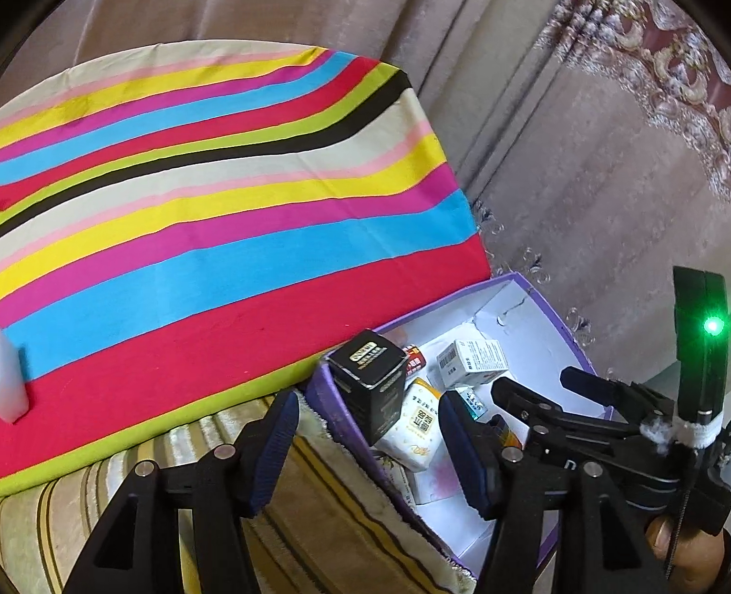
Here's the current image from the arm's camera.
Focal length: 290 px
<question>Estimate the camera's range to the point at <190, 158>.</question>
<answer>0.309 m</answer>
<question>Who's farther from the camera here, the point at <462, 418> or the point at <498, 296>?</question>
<answer>The point at <498, 296></answer>
<question>The point at <478, 161> and the point at <205, 138>: which of them is farther from the lens?</question>
<answer>The point at <478, 161></answer>
<question>Is the point at <589, 426> in excess of 0.2 m from the lens? (yes/no)</question>
<answer>No</answer>
<question>Find the distance between the point at <207, 178> and the camera.</question>
<answer>0.288 m</answer>
<question>For the log: distance between the point at <207, 178> and the point at <462, 418>?</question>
<answer>0.345 m</answer>
<question>Calculate the distance from the point at <498, 296> to the point at <190, 158>.</question>
<answer>0.458 m</answer>
